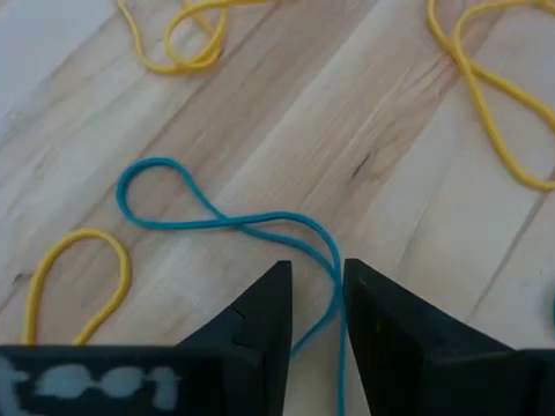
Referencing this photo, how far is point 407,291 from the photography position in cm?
8.3

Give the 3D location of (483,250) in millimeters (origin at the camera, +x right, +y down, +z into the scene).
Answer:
(66, 13, 117)

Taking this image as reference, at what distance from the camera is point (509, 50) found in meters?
0.14

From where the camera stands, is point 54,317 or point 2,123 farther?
point 2,123

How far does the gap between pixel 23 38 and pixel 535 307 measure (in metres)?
0.21

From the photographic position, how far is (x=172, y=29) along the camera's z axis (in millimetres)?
153

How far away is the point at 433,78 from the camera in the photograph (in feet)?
0.45

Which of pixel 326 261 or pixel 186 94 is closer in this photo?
pixel 326 261

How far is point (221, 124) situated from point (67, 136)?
0.188ft

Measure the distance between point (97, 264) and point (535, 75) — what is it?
170 millimetres

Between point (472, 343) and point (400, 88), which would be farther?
point (400, 88)

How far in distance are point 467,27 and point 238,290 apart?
13.3 centimetres

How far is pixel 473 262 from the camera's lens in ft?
0.38

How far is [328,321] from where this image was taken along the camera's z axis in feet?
0.37

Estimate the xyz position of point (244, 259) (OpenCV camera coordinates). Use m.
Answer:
(-0.011, 0.017, 0.121)

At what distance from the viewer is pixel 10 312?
0.12 metres

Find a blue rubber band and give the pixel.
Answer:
[227, 220]

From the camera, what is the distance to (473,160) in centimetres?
12.7
